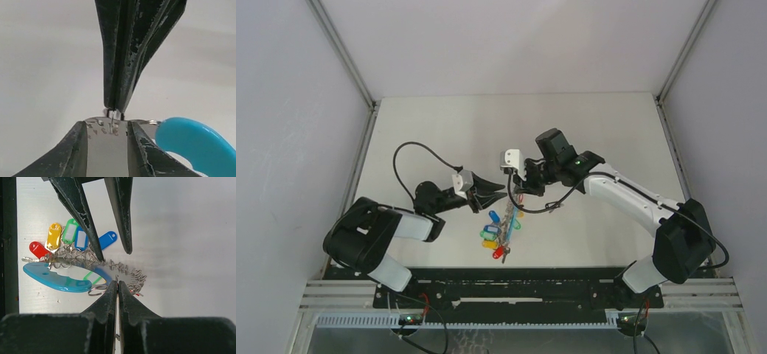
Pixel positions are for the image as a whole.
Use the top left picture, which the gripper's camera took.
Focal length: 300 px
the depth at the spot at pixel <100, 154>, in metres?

~0.17 m

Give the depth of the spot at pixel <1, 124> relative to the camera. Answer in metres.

~0.36 m

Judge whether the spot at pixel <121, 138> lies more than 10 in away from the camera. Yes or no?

No

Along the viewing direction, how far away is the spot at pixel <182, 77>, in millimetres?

~434 mm

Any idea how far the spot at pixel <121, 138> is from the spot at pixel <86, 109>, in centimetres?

~23 cm

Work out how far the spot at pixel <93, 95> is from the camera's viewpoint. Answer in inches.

~16 in

